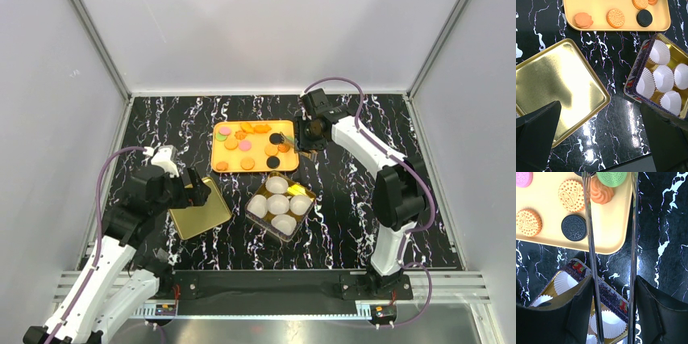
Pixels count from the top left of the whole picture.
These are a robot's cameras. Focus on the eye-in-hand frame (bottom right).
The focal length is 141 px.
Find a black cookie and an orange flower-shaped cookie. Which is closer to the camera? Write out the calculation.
Black cookie: pixel (574, 228), depth: about 23.5 cm
Orange flower-shaped cookie: pixel (601, 193), depth: about 20.9 cm
Comparison: 20.9 < 23.5
Closer to the camera: orange flower-shaped cookie
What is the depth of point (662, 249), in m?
0.240
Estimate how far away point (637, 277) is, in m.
0.133
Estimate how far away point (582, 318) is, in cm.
10.0
